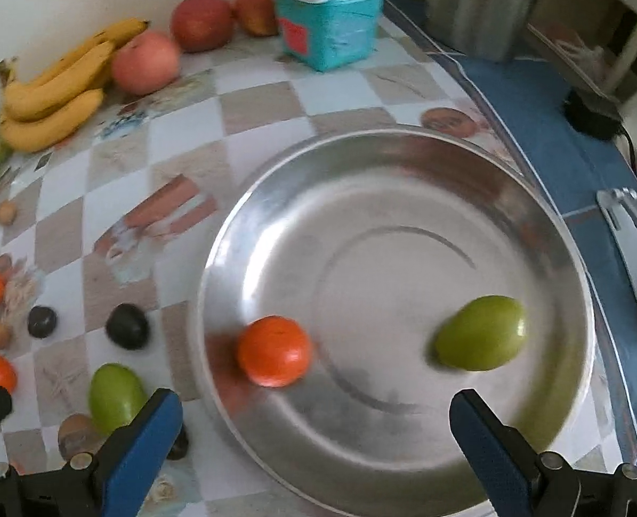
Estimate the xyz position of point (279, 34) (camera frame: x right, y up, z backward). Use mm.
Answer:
(-43, 265, -315)

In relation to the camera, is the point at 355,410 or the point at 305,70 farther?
the point at 305,70

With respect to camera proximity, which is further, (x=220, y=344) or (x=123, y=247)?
(x=123, y=247)

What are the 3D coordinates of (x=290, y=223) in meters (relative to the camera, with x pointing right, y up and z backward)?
(-0.017, 0.022, -0.204)

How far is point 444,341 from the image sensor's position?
0.543 feet

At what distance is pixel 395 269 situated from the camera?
197mm

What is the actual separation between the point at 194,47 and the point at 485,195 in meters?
0.331

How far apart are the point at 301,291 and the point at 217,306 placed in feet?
0.166

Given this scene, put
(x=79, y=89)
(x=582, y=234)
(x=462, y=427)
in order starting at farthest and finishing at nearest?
(x=79, y=89) > (x=582, y=234) > (x=462, y=427)

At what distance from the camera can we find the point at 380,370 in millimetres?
173

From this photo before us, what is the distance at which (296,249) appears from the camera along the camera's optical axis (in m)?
0.201

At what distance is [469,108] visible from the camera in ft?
0.833

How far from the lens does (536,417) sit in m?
0.145

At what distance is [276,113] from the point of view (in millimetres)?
251

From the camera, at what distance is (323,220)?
0.684 feet

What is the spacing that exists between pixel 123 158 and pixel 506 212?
0.307 meters

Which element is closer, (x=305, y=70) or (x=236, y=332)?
(x=236, y=332)

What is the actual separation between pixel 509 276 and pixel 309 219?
13.8 cm

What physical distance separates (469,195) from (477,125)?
0.089 meters

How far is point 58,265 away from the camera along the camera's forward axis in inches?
8.13

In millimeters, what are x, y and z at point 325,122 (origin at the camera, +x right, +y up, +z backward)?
(6, 108, -244)

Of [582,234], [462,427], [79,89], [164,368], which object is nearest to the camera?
[462,427]

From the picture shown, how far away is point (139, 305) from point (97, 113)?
25.4 centimetres
